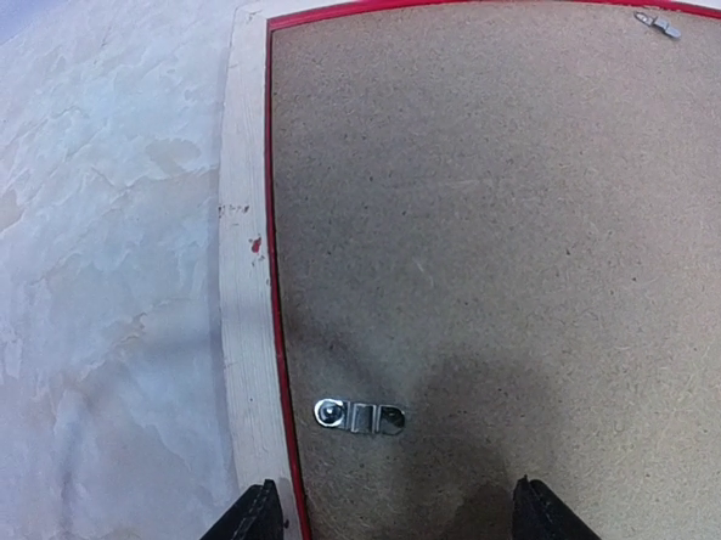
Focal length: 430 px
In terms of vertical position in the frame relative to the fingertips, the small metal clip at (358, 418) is further up.
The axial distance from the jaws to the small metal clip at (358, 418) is 22 mm.
